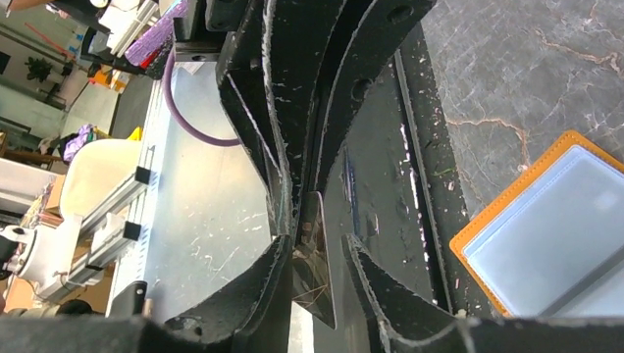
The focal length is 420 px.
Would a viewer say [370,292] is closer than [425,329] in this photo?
No

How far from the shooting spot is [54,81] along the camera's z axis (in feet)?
15.245

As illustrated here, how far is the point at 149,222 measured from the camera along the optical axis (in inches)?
26.96

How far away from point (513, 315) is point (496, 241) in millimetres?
44

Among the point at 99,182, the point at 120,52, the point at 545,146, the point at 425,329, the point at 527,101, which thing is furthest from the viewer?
the point at 120,52

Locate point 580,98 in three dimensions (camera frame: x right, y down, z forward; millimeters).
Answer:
(166, -48, 259)

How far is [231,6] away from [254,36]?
1.4cm

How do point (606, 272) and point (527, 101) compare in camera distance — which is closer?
point (606, 272)

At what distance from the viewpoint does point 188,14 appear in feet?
0.560

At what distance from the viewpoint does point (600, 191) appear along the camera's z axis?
0.728ft

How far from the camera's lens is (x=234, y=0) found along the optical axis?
0.131m

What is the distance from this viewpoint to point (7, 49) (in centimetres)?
440.7

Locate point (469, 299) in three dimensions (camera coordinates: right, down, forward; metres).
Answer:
(0.104, 0.081, 0.272)

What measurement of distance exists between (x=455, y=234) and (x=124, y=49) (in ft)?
4.315

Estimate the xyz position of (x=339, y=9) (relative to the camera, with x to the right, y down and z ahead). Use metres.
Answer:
(0.008, -0.046, 0.118)

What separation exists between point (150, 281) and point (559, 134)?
1.787ft

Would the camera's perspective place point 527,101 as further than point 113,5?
No

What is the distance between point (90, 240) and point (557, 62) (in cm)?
86.0

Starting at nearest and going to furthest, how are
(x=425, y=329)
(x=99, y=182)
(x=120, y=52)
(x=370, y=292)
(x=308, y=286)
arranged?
(x=425, y=329) < (x=370, y=292) < (x=308, y=286) < (x=99, y=182) < (x=120, y=52)

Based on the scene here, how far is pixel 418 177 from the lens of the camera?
0.329 meters

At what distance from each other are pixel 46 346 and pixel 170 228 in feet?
2.024

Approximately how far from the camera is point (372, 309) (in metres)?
0.079

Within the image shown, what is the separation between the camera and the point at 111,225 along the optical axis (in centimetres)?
76.2
